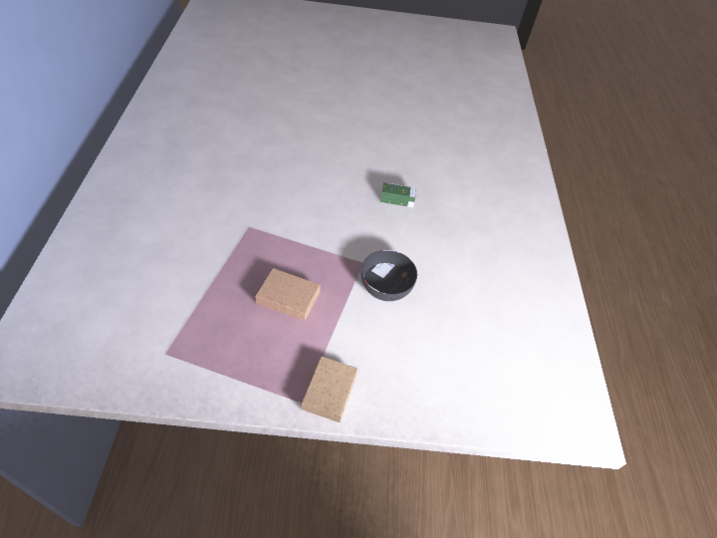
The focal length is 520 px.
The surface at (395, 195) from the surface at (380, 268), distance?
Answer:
18 centimetres.
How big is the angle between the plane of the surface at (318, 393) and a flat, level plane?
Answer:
0 deg.
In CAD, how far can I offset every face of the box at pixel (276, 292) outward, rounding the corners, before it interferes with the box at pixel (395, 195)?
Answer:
26 centimetres.
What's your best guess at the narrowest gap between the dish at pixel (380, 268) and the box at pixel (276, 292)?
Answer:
7 centimetres.
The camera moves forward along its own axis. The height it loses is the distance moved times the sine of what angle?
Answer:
51 deg.
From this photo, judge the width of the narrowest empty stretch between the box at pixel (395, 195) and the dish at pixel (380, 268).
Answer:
15 centimetres.
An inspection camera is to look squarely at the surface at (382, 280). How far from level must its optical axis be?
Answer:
90 deg.
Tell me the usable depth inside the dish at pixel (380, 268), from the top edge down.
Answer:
3 centimetres.
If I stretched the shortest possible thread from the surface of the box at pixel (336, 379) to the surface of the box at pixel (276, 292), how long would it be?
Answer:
8 centimetres.
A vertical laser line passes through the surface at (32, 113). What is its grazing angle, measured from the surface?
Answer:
0 deg.
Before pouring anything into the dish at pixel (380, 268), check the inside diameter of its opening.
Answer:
10 centimetres.
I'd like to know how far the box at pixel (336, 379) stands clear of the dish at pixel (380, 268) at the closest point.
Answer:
15 centimetres.
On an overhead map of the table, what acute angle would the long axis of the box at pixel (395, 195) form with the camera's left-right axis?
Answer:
8 deg.
